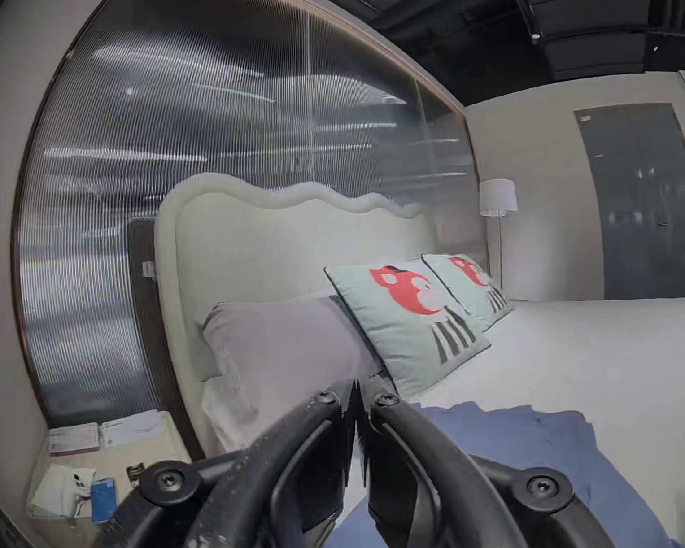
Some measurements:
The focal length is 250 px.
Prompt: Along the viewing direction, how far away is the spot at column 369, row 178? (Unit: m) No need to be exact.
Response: About 1.3 m

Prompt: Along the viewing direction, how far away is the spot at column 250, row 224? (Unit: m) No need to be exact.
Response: About 0.8 m

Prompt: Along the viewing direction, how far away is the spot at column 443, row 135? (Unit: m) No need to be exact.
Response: About 2.1 m

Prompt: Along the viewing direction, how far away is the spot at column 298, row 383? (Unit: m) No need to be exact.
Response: About 0.5 m

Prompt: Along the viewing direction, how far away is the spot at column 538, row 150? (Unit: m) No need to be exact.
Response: About 2.1 m

